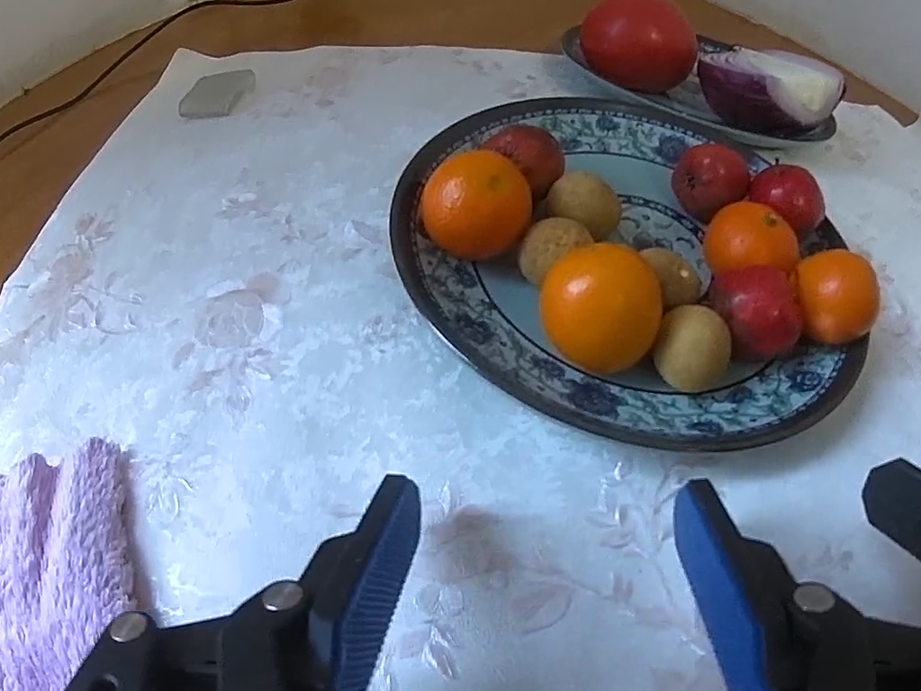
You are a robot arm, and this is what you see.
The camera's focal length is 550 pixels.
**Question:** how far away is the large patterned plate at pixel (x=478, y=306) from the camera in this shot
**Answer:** About 0.167 metres

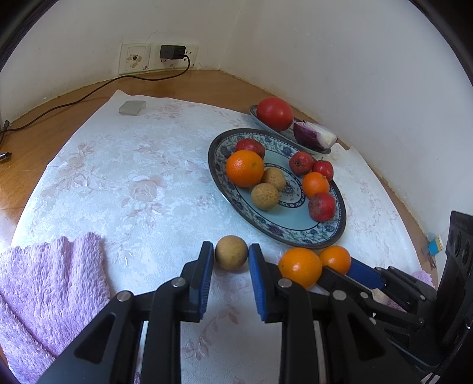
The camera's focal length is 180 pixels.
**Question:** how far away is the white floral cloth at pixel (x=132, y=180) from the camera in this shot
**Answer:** About 0.145 metres

